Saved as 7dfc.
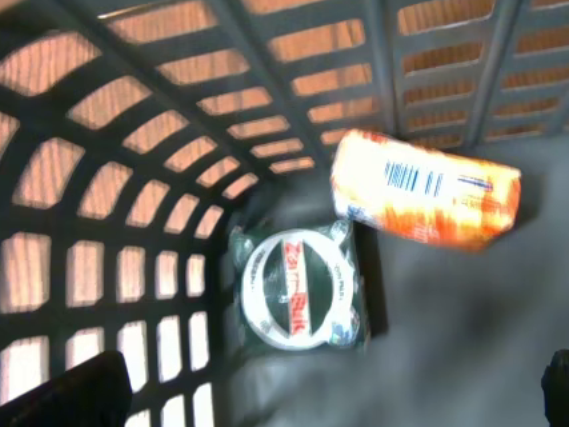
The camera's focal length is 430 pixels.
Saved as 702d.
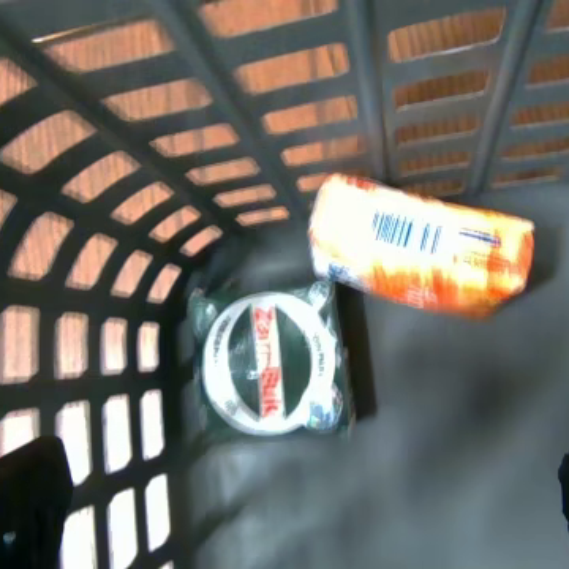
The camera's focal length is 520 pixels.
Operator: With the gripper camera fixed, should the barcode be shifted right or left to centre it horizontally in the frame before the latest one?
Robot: Left.
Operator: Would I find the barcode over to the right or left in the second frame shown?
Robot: Right.
